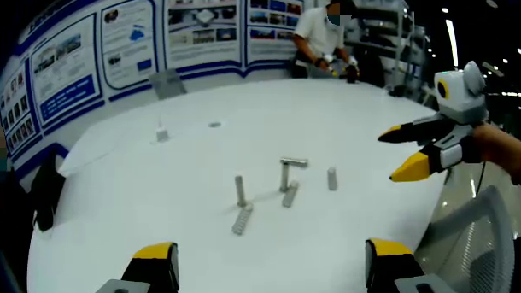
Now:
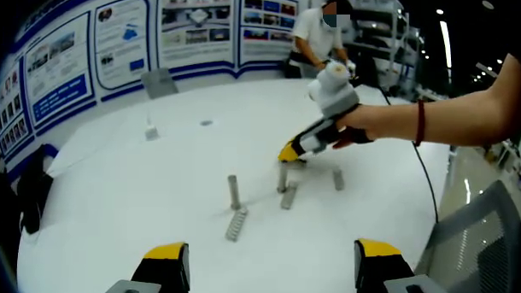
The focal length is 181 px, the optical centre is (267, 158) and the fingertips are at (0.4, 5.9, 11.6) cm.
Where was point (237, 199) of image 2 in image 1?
[242, 197]
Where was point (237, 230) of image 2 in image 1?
[243, 226]
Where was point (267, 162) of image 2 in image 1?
[271, 163]
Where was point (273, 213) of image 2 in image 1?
[277, 210]
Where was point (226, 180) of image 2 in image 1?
[233, 181]
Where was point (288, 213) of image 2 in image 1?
[290, 210]
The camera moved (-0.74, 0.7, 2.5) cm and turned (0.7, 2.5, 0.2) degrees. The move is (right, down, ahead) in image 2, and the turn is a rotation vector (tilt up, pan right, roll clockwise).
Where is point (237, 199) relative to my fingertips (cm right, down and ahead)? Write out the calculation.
In image 1: (242, 197)
Lens distortion: small
With the camera's turn undone = (242, 197) rotated by (-0.7, -2.5, -0.2) degrees = (234, 200)
Disparity in x = 234 − 237 = -3 px, too small to triangulate
Depth ≈ 25.3 cm
Right of the camera ≈ -4.4 cm
Down from the camera ≈ 5.8 cm
Offset = (right, down, depth) − fingertips = (-4.4, 5.8, 25.3) − (0.4, 5.9, 11.6) = (-4.8, -0.1, 13.7) cm
Would closing now pinch that exact spot? no
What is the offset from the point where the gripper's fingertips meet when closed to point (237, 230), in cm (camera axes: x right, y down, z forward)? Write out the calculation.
In image 1: (243, 226)
Lens distortion: small
With the camera's turn undone = (243, 226) rotated by (-0.7, -2.5, -0.2) degrees = (235, 229)
Disparity in x = 235 − 237 = -2 px, too small to triangulate
Depth ≈ 22.6 cm
Right of the camera ≈ -4.0 cm
Down from the camera ≈ 9.6 cm
Offset = (right, down, depth) − fingertips = (-4.0, 9.6, 22.6) − (0.4, 5.9, 11.6) = (-4.4, 3.7, 11.0) cm
Would closing now pinch that exact spot? no
